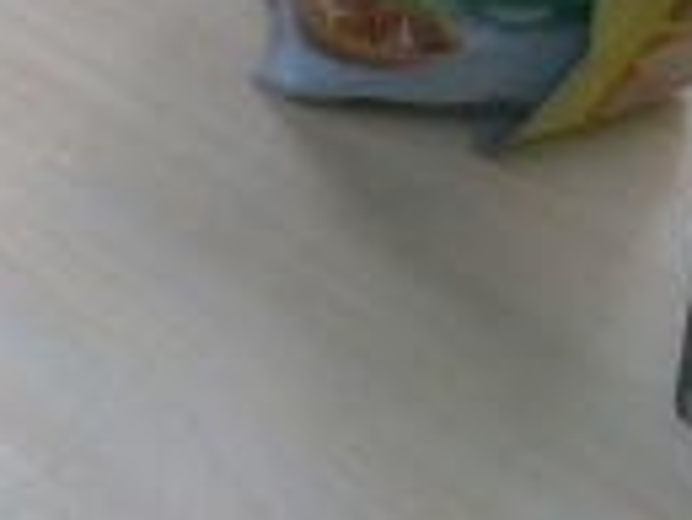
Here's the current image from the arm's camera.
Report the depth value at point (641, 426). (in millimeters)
175 mm

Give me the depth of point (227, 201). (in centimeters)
18.6 cm

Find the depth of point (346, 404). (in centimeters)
16.9 cm

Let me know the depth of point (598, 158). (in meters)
0.204 m

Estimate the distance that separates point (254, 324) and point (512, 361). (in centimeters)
3.7 cm

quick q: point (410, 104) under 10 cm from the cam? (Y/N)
N

